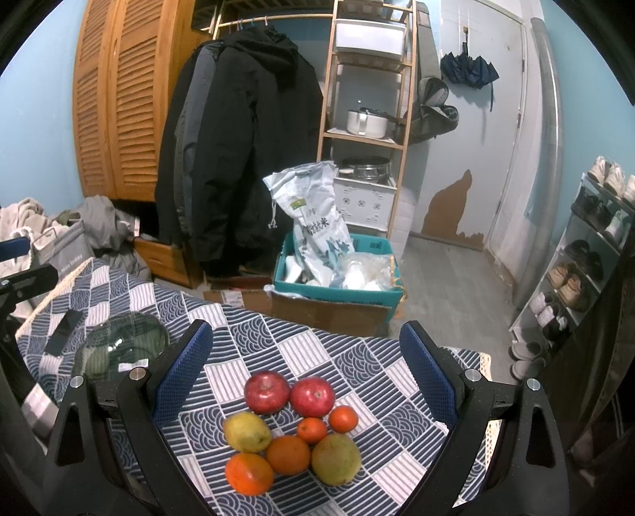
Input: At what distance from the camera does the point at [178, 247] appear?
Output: Depth: 0.910 meters.
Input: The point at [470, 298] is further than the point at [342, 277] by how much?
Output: 0.471 meters more distance.
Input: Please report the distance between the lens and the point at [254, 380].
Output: Maybe 0.327 meters.
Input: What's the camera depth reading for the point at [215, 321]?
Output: Roughly 0.447 meters from the viewpoint.
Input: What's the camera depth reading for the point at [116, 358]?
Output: It's roughly 0.356 meters from the lens.
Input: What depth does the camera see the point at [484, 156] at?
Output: 1.231 meters or so.
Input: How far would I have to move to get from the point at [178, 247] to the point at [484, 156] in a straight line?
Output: Somewhere around 1.863 meters.
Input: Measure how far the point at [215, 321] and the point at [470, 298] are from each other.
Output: Around 1.294 meters, point to point.
